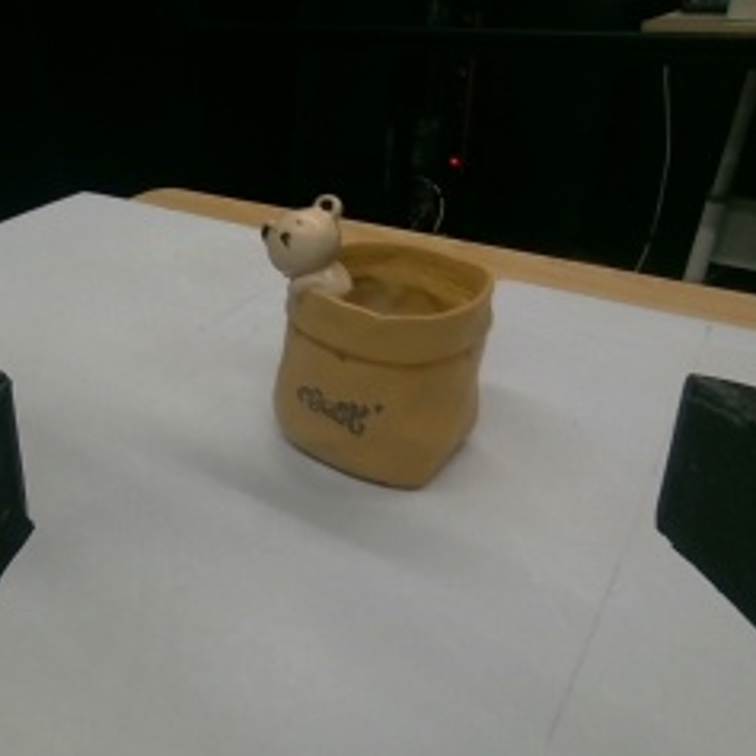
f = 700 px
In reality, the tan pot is 2.9 inches wide.
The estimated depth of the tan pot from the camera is 9.7 inches.
